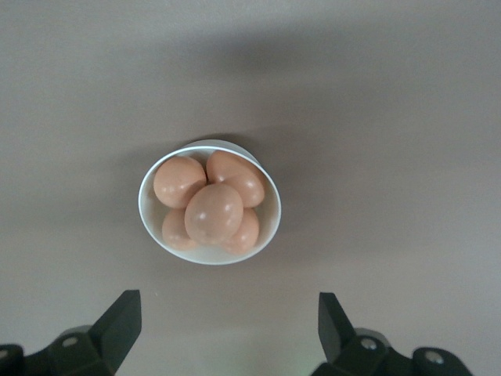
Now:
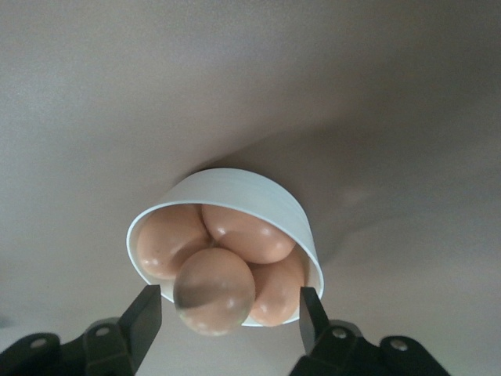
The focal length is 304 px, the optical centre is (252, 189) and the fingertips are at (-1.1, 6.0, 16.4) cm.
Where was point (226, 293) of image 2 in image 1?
[228, 213]
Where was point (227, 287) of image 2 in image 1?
[229, 209]
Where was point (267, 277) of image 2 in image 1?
[245, 216]
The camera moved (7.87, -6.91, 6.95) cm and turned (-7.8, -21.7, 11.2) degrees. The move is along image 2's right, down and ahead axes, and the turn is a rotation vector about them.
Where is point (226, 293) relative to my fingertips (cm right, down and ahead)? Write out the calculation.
In image 1: (228, 213)
Lens distortion: small
Corrected for the turn = (228, 213) rotated by (7.8, 21.7, -11.2) degrees = (347, 164)
Parallax in y = 164 - 293 = -129 px
Pixels from centre = 164 - 189 = -25 px
Depth = (focal length * move down - pixels from centre * move ahead) / parallax = (304 * (-6.91) - (-25) * 6.95) / (-129) = (-2100.64 - (-173.75)) / (-129) = -1926.89 / (-129) = 14.9 cm
Right of the camera = (x - centre x) * depth / focal length = (226 - 252) * 14.9 / 304 = -1.3 cm
Down from the camera = (y - centre y) * depth / focal length = (293 - 189) * 14.9 / 304 = 5.1 cm
From the fingertips = (right, down, depth) - fingertips = (-1.3, 5.1, 14.9) - (-1.1, 6.0, 16.4) = (-0.2, -0.9, -1.5) cm
Between the fingers? yes
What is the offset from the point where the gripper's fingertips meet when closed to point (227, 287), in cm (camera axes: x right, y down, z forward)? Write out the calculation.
In image 1: (229, 209)
Lens distortion: small
Corrected for the turn = (229, 209) rotated by (7.8, 21.7, -11.2) degrees = (347, 160)
Parallax in y = 160 - 287 = -127 px
Pixels from centre = 160 - 189 = -29 px
Depth = (focal length * move down - pixels from centre * move ahead) / parallax = (304 * (-6.91) - (-29) * 6.95) / (-127) = (-2100.64 - (-201.55)) / (-127) = -1899.09 / (-127) = 15.0 cm
Right of the camera = (x - centre x) * depth / focal length = (227 - 252) * 15.0 / 304 = -1.2 cm
Down from the camera = (y - centre y) * depth / focal length = (287 - 189) * 15.0 / 304 = 4.8 cm
From the fingertips = (right, down, depth) - fingertips = (-1.2, 4.8, 15.0) - (-1.1, 6.0, 16.4) = (-0.1, -1.2, -1.4) cm
Between the fingers? maybe
